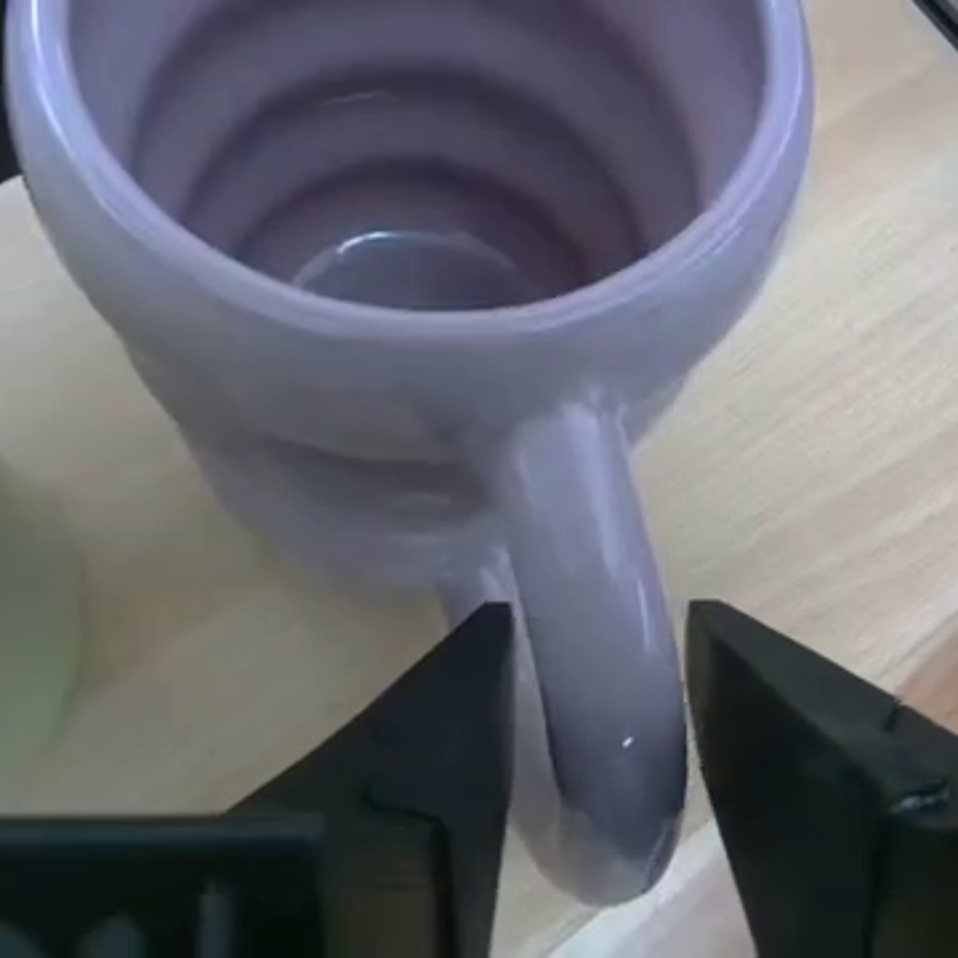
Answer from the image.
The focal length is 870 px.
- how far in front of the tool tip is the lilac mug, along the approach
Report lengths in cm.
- 6.9 cm.
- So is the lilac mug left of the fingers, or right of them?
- For the lilac mug, it's left.
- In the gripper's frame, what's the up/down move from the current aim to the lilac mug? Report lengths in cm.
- Shift 4.7 cm up to line up.
